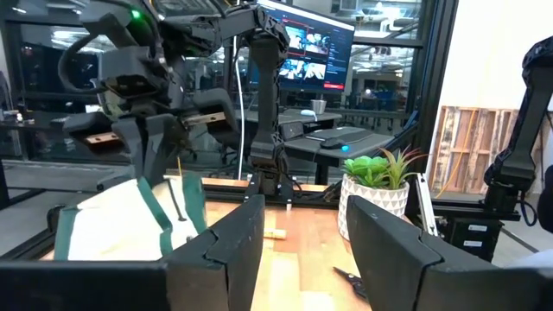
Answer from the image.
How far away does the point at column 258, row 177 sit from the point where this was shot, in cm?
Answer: It's 81.7 cm away.
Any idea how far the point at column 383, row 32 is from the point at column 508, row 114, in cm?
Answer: About 171.9 cm apart.
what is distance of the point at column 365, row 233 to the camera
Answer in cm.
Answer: That's 8.7 cm.
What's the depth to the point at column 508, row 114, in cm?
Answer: 315.1 cm or so.
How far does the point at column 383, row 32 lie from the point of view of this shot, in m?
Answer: It's roughly 3.427 m from the lens.
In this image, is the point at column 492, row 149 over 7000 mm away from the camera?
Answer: No.
